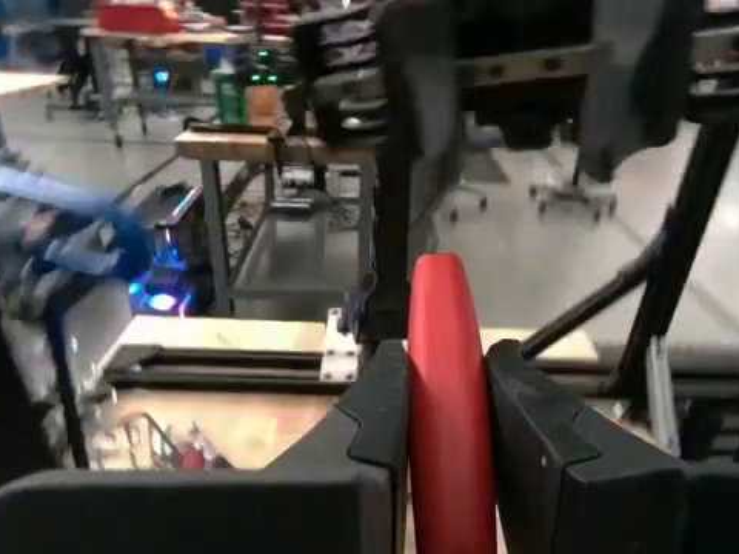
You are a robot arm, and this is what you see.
If I'm looking through this camera, how far away is the point at column 244, row 274? Answer in m. Digits only. Answer: 2.3
If I'm looking through this camera, how far away is the red-handled screwdriver @ column 447, row 370? Answer in m. Digits only. Answer: 0.1
If I'm looking through this camera, how far away is the point at column 508, row 265? Answer in m. Digits only. Answer: 2.9
